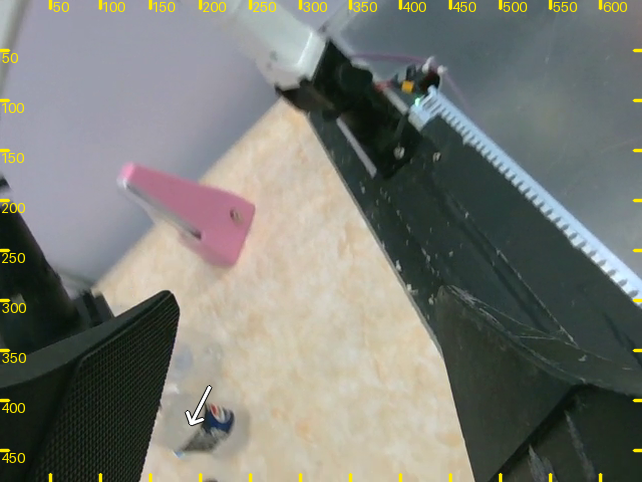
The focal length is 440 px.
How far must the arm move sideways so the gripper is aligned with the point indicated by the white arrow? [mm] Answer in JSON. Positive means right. {"right_mm": -125}
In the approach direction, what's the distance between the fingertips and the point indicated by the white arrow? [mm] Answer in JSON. {"estimate_mm": 67}
